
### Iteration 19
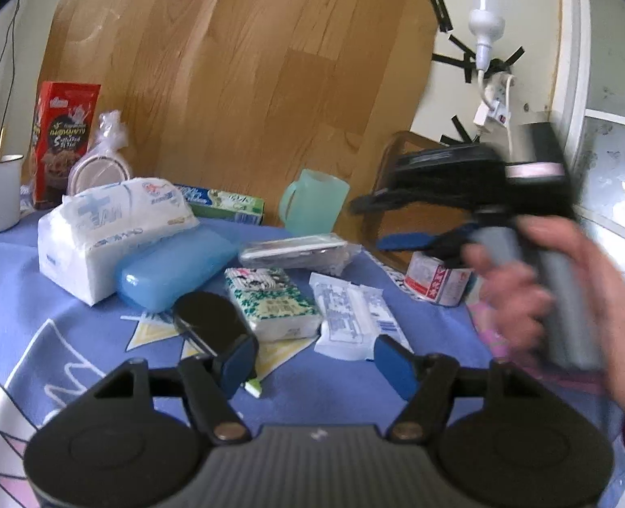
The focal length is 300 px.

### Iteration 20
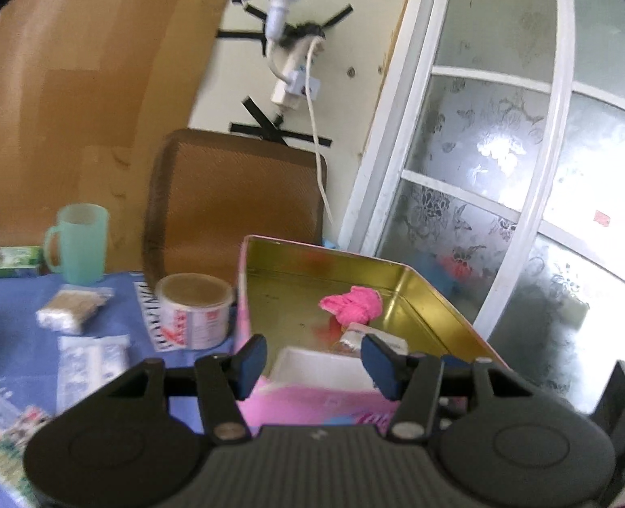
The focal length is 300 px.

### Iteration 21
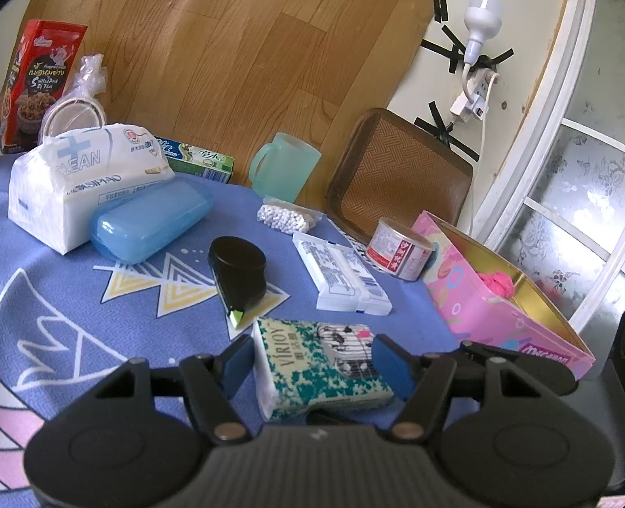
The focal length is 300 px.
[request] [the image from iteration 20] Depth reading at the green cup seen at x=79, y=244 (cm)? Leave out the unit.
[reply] 31.9
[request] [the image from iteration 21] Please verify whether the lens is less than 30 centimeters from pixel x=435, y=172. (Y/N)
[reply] N
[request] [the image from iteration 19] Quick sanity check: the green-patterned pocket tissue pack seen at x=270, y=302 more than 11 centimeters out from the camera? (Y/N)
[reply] Y
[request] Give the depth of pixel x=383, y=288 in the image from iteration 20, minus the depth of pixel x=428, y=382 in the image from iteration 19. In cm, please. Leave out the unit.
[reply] 46.5
